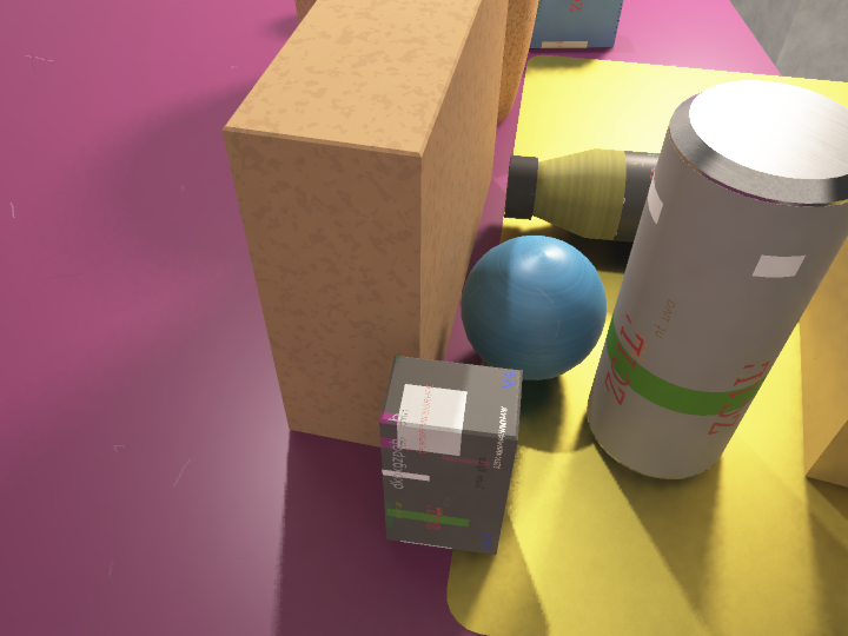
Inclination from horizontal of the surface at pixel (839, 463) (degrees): 90 degrees
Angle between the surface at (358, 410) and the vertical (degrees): 0 degrees
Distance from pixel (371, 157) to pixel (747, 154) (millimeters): 92 mm
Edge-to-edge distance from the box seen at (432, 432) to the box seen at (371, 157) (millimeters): 11 mm
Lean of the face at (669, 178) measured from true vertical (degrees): 0 degrees
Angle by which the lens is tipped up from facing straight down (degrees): 43 degrees
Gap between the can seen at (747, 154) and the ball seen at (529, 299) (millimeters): 4 mm
